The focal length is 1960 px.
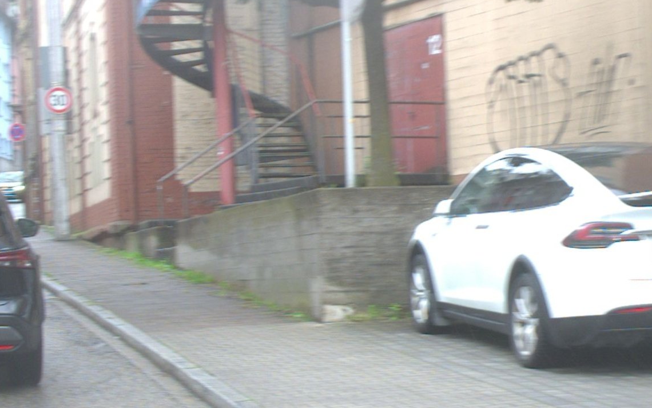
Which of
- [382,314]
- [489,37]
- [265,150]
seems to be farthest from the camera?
[265,150]

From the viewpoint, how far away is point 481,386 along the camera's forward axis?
14.8 m

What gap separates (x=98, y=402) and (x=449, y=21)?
57.5ft

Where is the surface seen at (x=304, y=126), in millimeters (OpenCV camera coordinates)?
(-387, -1389, 35389)

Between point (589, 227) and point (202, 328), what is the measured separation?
23.3 feet

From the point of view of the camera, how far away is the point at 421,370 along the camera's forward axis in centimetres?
1581

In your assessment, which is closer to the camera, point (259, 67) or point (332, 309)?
point (332, 309)

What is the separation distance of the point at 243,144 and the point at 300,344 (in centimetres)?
1576

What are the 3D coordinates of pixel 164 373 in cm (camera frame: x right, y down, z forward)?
(-143, 149, 1740)

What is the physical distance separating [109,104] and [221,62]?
575 centimetres

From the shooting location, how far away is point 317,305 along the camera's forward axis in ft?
65.0

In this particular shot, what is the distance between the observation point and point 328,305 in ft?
63.3

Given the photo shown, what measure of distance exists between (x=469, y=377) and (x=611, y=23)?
1277cm

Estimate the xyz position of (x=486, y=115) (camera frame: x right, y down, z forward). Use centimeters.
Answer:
(251, -137, 3056)

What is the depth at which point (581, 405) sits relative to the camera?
44.1ft

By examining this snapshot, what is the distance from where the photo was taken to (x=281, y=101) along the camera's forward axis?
37031 millimetres

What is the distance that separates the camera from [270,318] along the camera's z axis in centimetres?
2139

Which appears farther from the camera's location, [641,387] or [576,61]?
[576,61]

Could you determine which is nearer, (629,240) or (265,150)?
(629,240)

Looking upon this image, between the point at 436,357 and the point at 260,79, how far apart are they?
807 inches

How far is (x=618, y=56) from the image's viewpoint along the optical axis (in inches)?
1065

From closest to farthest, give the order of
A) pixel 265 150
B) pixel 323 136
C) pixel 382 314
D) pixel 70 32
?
pixel 382 314 < pixel 265 150 < pixel 323 136 < pixel 70 32

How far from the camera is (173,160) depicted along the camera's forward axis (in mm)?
36591
